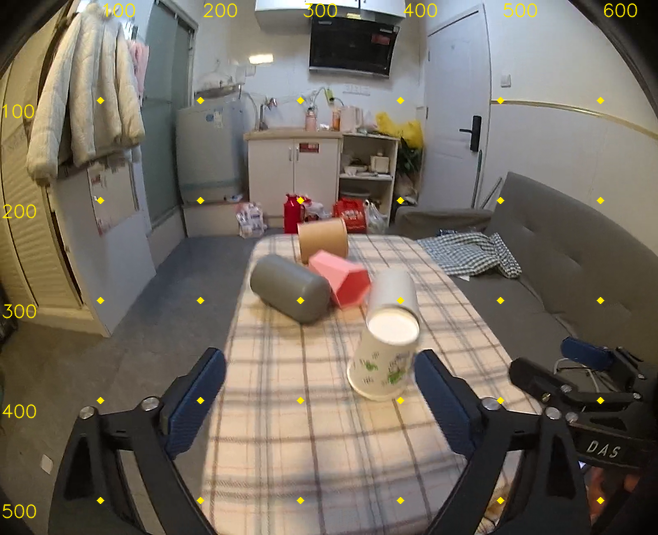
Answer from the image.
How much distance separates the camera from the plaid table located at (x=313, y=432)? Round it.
0.2 metres.
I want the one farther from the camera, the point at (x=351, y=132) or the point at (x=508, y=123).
The point at (x=351, y=132).
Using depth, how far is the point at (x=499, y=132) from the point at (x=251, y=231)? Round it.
1.9 metres.
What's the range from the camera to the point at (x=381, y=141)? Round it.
1.9 metres.
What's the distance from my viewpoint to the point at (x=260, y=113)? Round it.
1.8 metres.
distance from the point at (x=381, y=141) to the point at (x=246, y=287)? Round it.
2.1 metres.
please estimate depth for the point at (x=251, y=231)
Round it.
1.9 metres.
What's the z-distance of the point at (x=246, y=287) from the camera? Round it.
0.4 metres.
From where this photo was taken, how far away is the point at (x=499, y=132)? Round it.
1.0 metres.
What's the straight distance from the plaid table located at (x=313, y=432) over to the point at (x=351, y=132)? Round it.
2.1 metres.
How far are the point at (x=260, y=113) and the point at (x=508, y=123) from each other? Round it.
1.9 metres.
